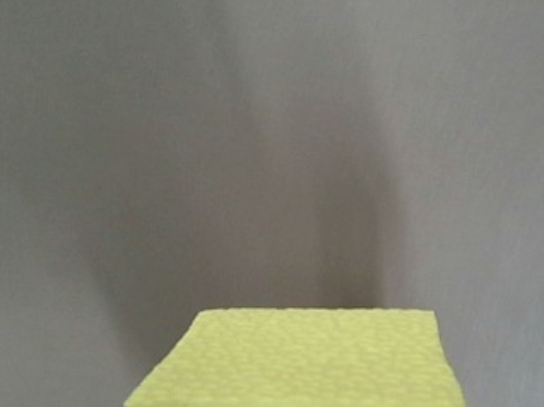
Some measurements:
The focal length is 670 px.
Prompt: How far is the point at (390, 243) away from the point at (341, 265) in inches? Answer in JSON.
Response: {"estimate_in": 0.6}

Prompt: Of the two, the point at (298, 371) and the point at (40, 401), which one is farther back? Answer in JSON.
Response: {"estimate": "point at (40, 401)"}

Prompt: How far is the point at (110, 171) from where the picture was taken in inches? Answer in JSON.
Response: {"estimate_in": 7.9}

